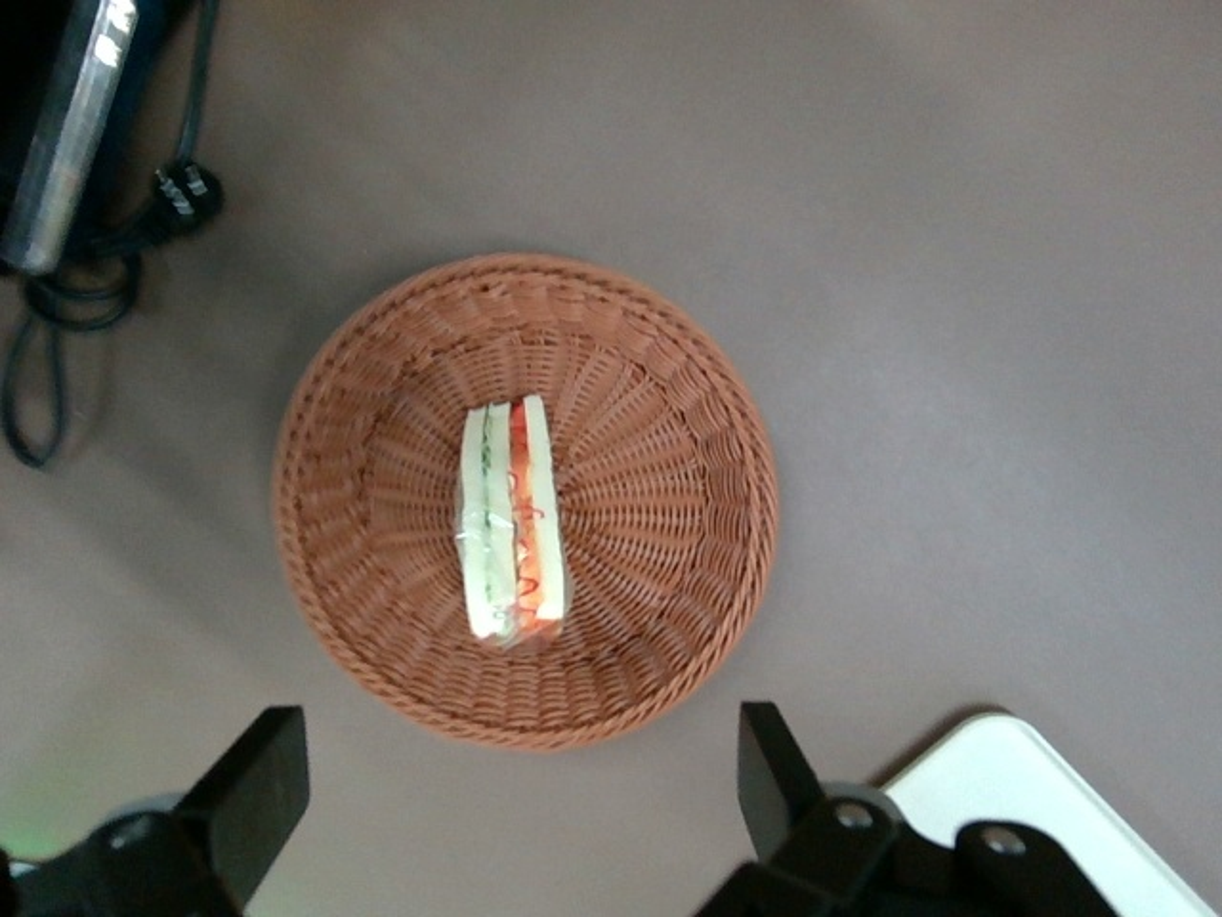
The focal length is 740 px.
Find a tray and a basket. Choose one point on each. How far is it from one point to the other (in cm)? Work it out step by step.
Tray: pixel (1032, 793), depth ≈ 49.8 cm
Basket: pixel (650, 480), depth ≈ 46.2 cm
Gap across the image ≈ 33.6 cm
Depth gap = 49.8 - 46.2 = 3.6 cm
Straight-line distance = √(gap across the image² + depth gap²) = √(33.6² + 3.6²) = 33.8 cm
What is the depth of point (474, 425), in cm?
43.7
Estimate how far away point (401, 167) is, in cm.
45.2
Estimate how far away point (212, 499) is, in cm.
49.4
